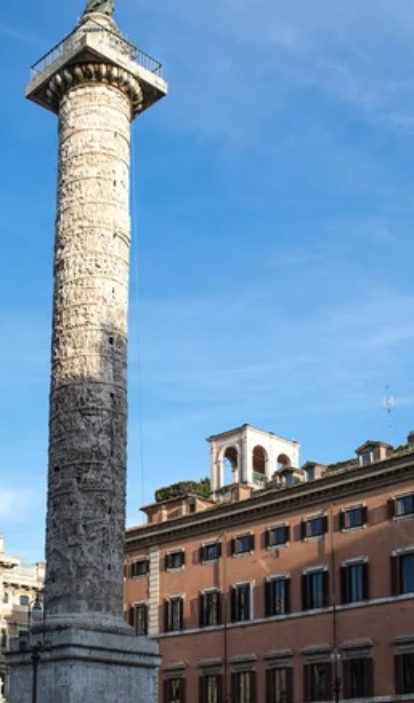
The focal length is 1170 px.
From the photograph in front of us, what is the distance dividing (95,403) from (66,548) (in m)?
3.54

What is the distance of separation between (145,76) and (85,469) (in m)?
11.1

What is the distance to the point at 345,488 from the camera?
4133 centimetres

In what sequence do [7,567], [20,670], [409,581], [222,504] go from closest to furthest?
[20,670] → [409,581] → [222,504] → [7,567]

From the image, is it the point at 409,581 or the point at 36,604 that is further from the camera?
the point at 409,581

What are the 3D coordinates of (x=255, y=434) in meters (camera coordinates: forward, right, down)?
(53.08, 2.22, 3.75)

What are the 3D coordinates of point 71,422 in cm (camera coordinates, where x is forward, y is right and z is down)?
(2798, -325, 171)

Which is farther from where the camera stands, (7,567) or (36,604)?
(7,567)

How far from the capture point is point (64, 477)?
90.7 ft

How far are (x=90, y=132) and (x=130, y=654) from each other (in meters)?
13.2

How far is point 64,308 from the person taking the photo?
29200 millimetres

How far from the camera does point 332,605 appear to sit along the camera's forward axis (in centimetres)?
4052

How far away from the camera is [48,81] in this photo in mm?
31431

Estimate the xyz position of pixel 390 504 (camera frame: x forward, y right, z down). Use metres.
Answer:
(39.73, 6.25, 5.22)

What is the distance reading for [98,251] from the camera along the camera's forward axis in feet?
96.0

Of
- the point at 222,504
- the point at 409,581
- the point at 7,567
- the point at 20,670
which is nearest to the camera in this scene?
the point at 20,670

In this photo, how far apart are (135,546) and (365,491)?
12.9m

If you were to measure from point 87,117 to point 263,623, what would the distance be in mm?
20902

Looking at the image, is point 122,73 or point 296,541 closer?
point 122,73

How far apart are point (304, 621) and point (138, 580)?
33.1 ft

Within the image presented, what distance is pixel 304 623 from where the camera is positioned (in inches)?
1629

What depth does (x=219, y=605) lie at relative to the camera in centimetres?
4498

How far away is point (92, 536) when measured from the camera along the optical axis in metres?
27.0
